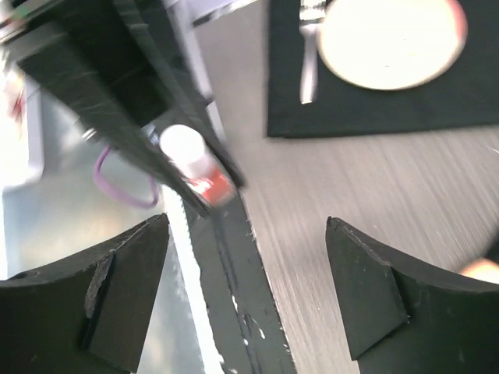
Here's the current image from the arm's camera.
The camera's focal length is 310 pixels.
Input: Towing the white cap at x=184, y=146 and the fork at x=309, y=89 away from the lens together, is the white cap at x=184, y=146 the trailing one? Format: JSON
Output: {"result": "yes"}
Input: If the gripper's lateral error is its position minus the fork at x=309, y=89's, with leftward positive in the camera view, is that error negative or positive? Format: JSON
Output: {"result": "positive"}
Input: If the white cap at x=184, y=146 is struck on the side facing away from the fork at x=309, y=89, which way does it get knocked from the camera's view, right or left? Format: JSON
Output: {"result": "right"}
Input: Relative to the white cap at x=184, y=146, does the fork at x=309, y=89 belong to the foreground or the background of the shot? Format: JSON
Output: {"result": "the background"}
